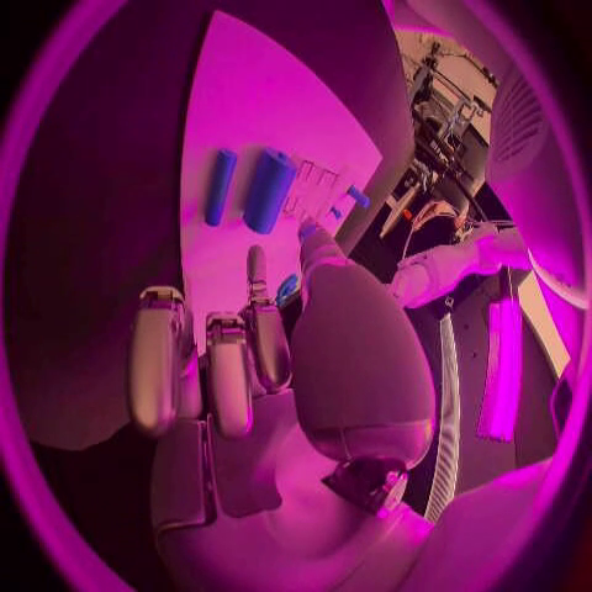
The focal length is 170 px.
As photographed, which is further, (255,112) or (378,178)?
(378,178)

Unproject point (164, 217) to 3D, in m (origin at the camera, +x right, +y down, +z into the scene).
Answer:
(-0.098, -0.047, 0.100)

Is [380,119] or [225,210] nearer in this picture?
[225,210]

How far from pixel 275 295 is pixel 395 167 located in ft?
1.596

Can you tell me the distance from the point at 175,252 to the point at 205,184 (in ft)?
0.190

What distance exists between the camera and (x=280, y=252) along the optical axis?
275 millimetres

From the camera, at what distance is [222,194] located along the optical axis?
10.9 cm

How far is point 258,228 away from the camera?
0.151 m

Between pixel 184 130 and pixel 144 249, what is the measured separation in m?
0.080

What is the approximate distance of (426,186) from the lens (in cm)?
101.2

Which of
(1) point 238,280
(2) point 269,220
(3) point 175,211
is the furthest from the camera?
(1) point 238,280

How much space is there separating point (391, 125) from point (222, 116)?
32.9 centimetres

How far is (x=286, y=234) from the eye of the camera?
25.3cm

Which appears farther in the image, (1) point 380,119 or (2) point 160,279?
(1) point 380,119

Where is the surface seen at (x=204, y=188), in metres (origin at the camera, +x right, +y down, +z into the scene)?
(-0.070, -0.066, 0.110)

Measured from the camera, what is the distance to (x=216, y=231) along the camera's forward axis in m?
0.148

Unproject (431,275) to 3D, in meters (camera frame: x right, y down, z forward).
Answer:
(0.359, -0.037, 0.344)

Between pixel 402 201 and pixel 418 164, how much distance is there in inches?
16.43

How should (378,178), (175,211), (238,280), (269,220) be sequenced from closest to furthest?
(175,211), (269,220), (238,280), (378,178)

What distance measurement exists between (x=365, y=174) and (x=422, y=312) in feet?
8.296

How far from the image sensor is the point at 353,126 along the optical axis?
6.81 inches

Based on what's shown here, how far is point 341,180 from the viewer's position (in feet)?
0.808

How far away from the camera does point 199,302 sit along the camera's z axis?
19.7 centimetres
